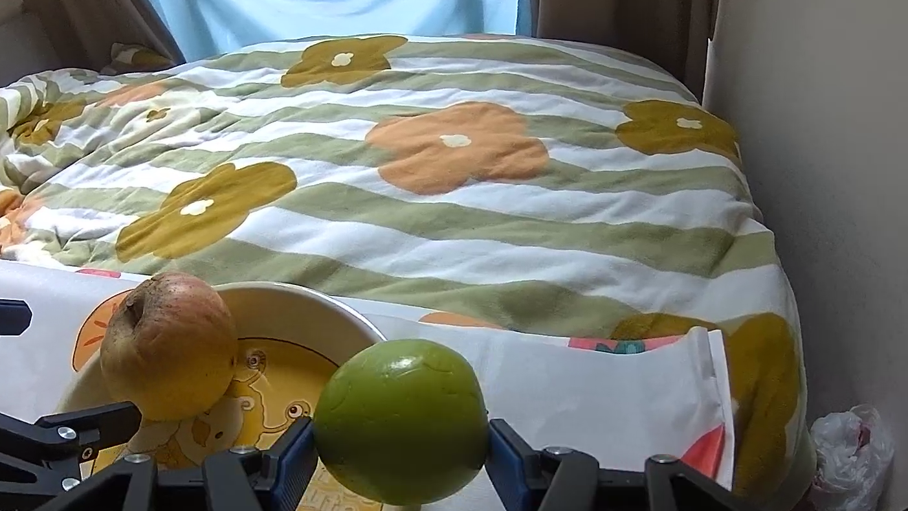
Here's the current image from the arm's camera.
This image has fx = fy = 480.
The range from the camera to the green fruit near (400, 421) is 11.9cm.
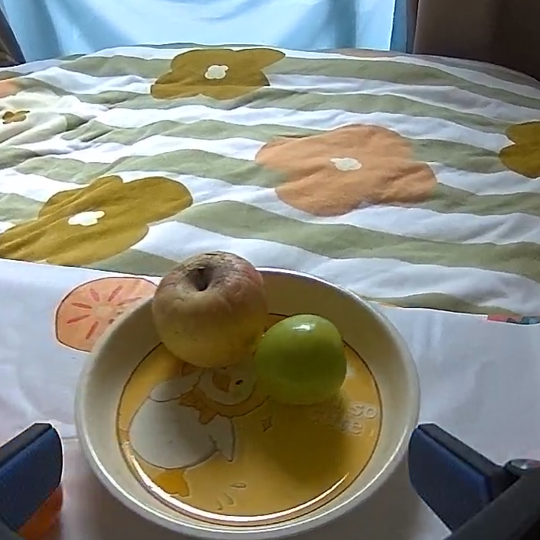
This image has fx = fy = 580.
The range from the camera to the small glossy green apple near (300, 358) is 31.8cm.
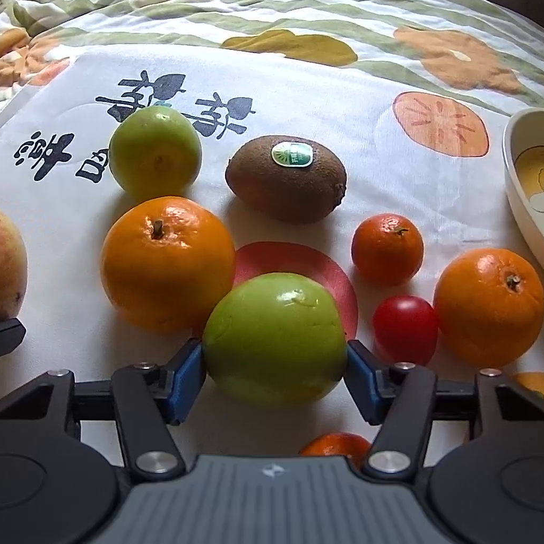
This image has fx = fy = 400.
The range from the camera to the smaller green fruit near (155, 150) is 19.4cm.
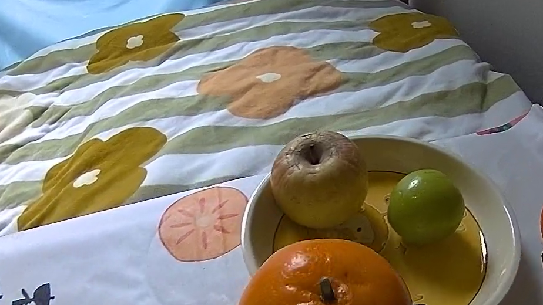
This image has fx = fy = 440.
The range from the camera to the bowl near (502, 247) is 30.0cm.
